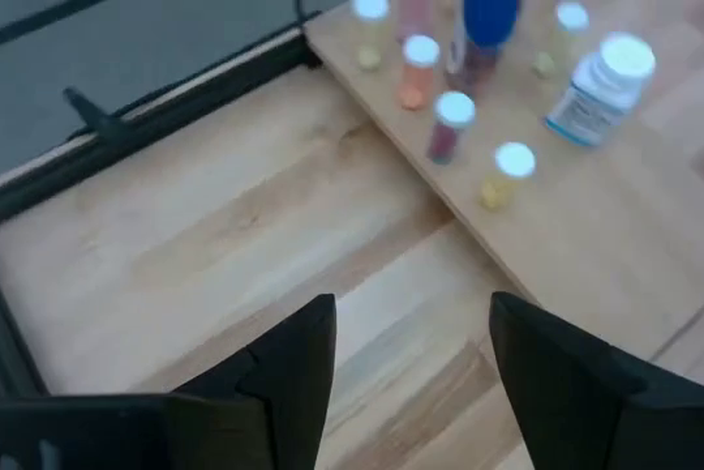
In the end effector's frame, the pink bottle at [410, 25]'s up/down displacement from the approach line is 0.107m up.
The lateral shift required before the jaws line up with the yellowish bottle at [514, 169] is 0.083m to the right.
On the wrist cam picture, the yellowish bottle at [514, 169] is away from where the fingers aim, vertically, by 0.003m up.
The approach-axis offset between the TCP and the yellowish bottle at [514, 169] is 0.186m.
